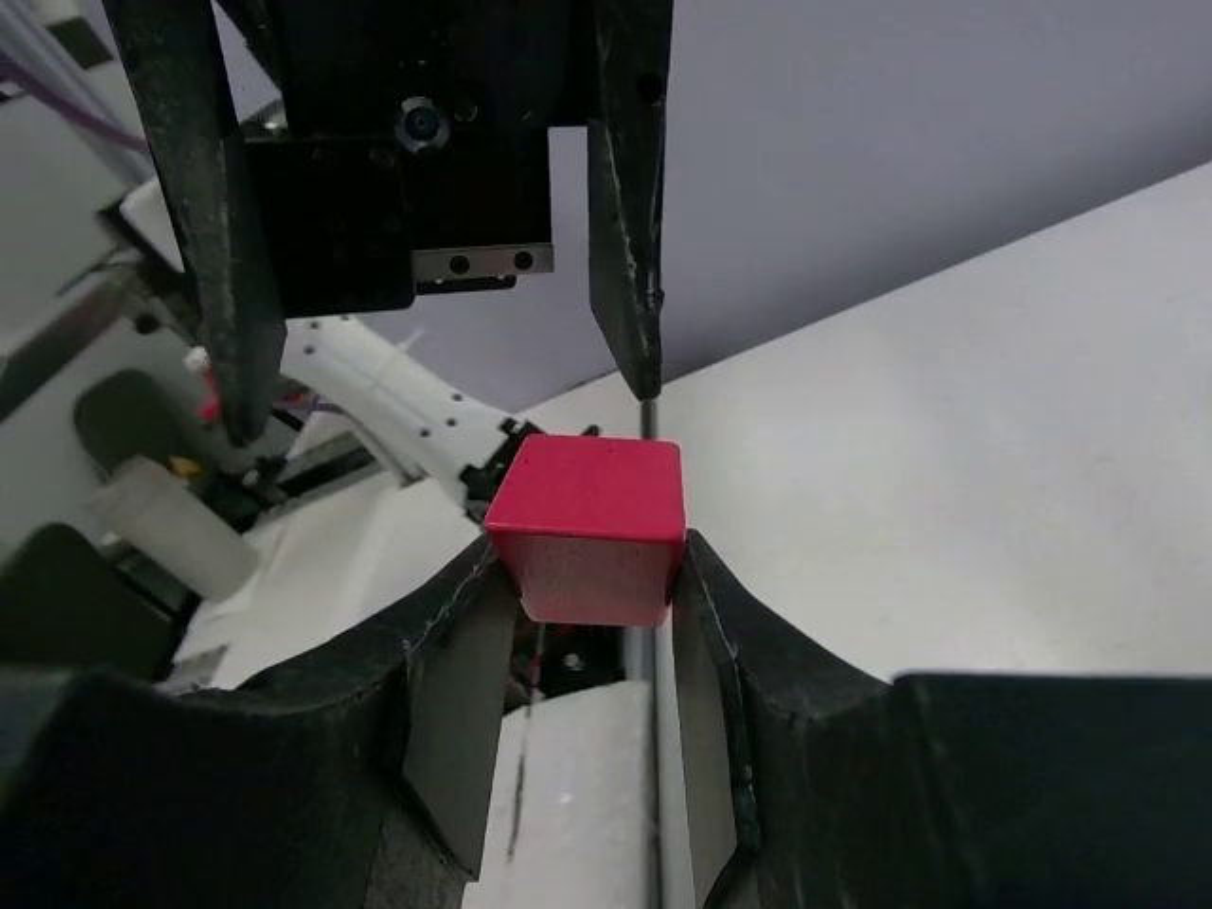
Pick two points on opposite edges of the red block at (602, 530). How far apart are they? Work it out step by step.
True size ≈ 2.9 cm
Edges: (485, 526), (684, 534)
Size in pixels = √((684 - 485)² + (534 - 526)²) = 199 px
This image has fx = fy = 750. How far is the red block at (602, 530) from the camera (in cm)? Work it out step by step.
Distance = focal length · true size / size in pixels = 750 · 2.9 / 199 = 10.9 cm
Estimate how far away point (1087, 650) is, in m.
0.390
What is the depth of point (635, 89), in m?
0.180
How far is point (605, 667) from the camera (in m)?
0.527
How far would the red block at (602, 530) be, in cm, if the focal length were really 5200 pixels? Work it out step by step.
Distance = focal length · true size / size in pixels = 5200 · 2.9 / 199 = 75.8 cm
